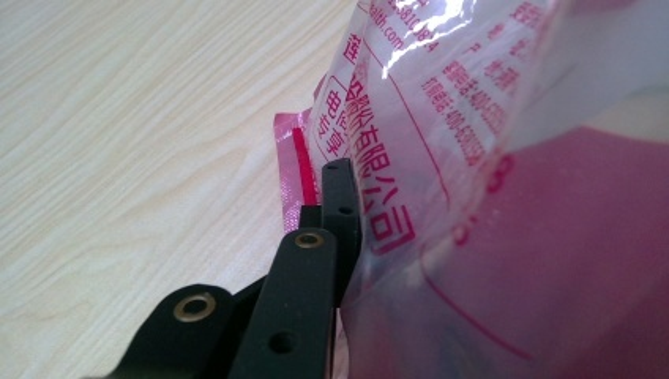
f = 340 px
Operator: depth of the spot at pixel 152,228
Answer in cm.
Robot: 15.9 cm.
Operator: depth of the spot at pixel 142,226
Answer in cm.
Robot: 16.0 cm.
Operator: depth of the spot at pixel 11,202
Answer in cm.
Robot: 18.0 cm.
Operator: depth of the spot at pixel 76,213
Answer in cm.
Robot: 16.9 cm.
